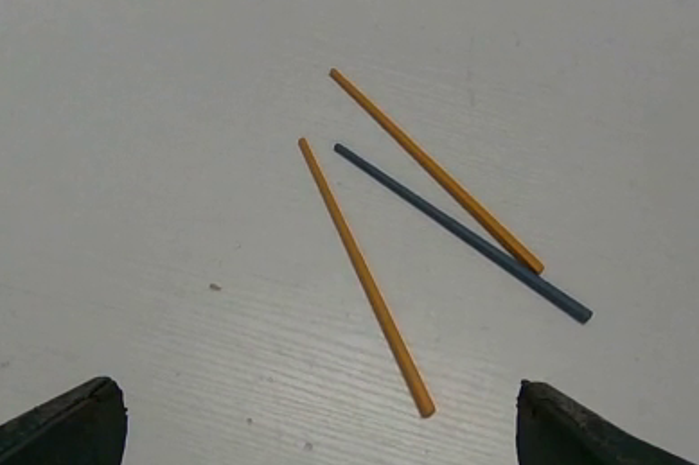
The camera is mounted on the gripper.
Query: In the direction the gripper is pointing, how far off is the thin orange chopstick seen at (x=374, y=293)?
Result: 7.4 in
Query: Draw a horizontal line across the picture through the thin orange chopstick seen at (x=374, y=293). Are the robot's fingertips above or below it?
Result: below
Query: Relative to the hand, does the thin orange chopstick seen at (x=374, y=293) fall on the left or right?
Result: right
